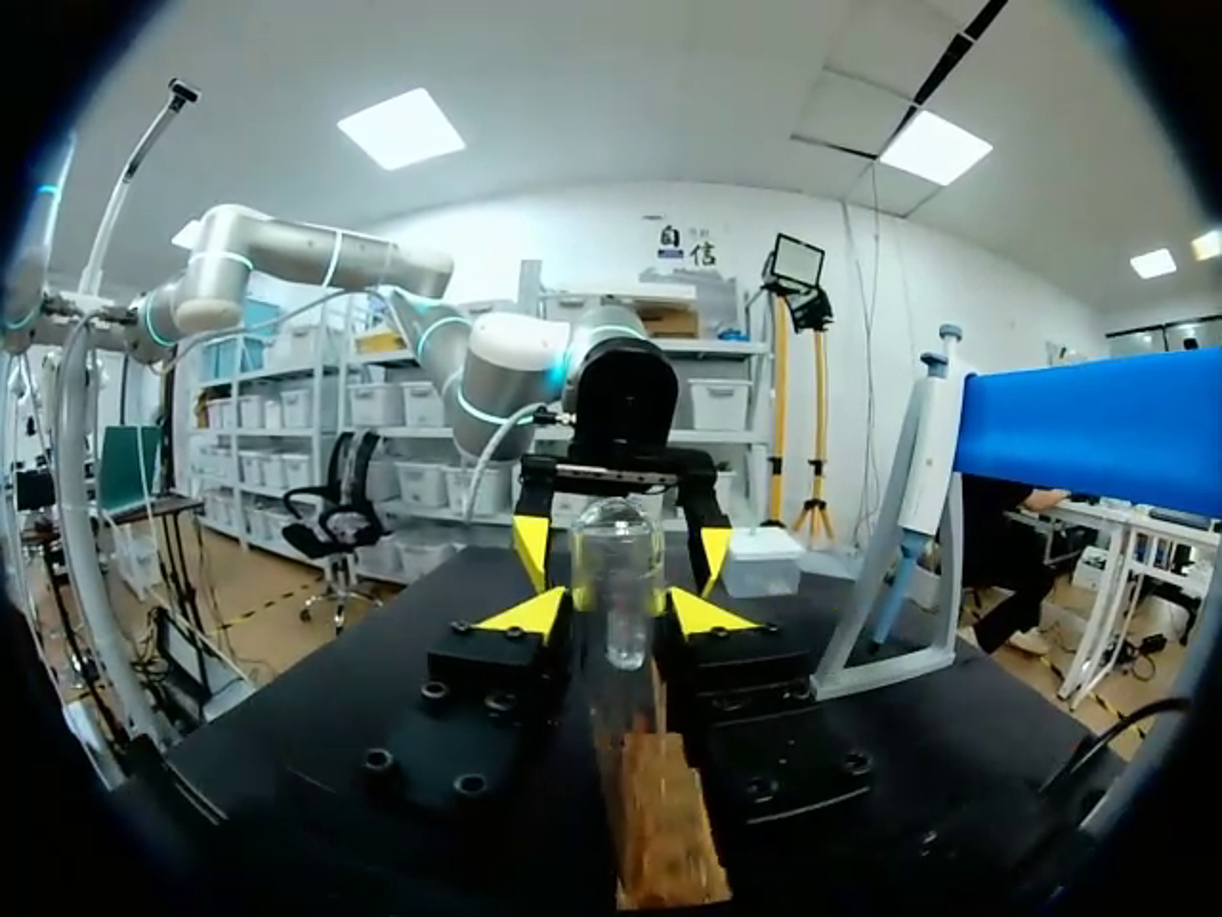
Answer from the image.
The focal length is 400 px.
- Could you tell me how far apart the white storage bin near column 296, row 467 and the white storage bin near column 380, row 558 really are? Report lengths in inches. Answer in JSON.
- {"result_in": 34}
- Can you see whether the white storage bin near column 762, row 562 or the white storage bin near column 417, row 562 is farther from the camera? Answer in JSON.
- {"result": "white storage bin near column 417, row 562"}
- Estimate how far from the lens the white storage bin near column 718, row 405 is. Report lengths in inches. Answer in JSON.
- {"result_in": 71}
